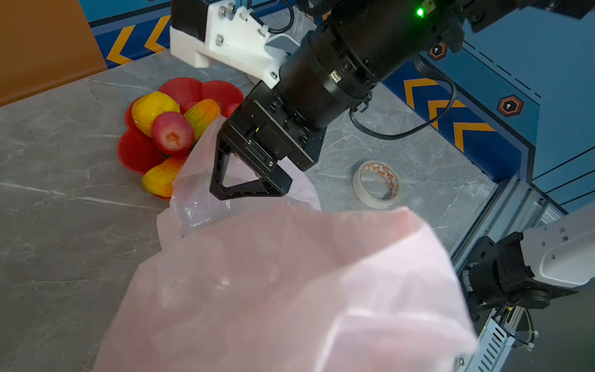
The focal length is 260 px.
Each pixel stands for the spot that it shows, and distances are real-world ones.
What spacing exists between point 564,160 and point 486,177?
0.135 metres

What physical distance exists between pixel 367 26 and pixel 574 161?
667 mm

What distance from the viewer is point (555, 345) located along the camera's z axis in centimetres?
48.6

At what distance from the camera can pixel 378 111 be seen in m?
0.657

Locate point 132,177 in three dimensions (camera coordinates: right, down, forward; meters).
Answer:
(-0.287, -0.015, 0.441)

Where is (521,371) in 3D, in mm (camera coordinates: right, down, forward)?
(364, 282, 453)

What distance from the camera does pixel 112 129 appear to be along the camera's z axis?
47.0cm

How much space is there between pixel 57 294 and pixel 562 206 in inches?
38.21

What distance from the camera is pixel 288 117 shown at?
0.644 feet

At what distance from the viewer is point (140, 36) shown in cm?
55.4

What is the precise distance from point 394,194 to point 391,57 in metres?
0.405

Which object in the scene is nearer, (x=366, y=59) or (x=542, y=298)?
(x=366, y=59)

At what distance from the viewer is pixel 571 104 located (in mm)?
531

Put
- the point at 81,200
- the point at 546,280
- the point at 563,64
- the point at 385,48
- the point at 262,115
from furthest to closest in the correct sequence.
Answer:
the point at 563,64 > the point at 81,200 > the point at 546,280 > the point at 262,115 > the point at 385,48

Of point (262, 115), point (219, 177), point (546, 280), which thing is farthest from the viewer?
point (546, 280)

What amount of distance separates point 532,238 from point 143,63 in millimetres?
748

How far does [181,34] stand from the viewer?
18.9 cm

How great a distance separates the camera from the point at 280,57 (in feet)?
0.700

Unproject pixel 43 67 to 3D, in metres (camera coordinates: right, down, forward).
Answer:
(-0.481, -0.210, 0.467)

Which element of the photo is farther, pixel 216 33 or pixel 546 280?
pixel 546 280

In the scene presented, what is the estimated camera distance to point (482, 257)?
1.743 ft

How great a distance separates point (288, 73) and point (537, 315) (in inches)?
24.23
